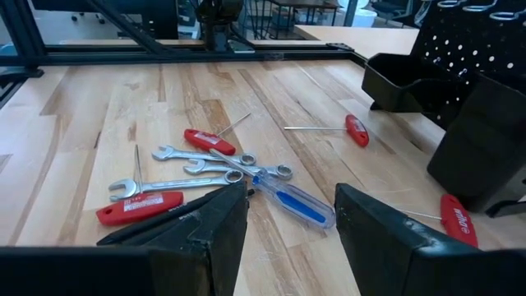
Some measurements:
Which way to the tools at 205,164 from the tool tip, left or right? left
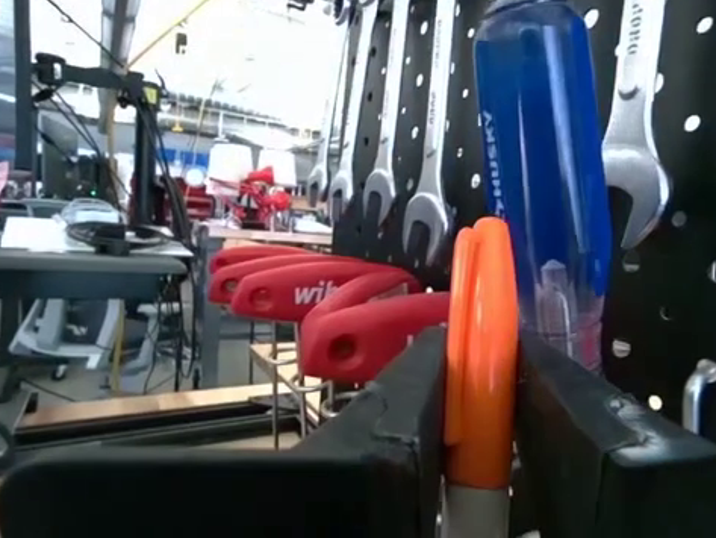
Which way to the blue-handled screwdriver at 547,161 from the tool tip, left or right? right
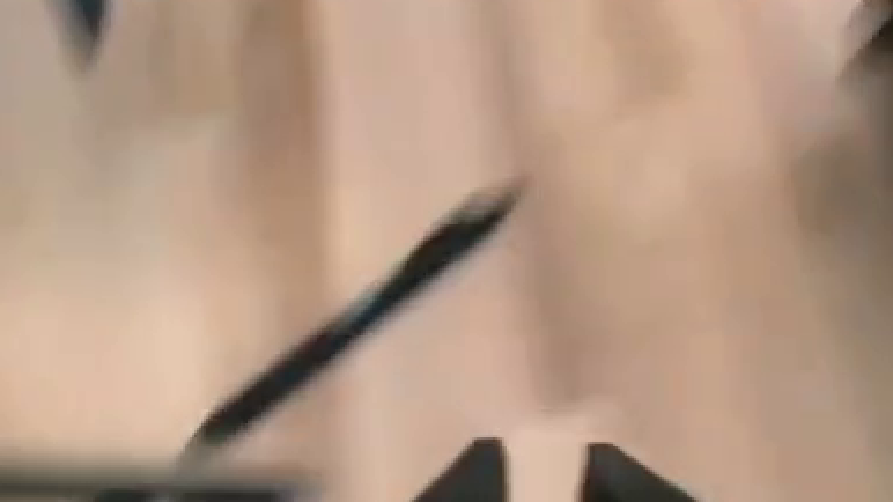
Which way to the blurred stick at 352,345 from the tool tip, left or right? left
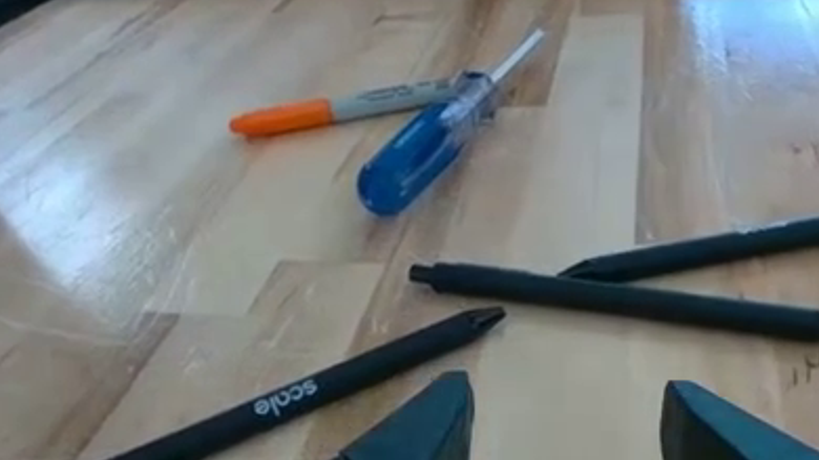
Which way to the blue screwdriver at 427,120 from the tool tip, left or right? left
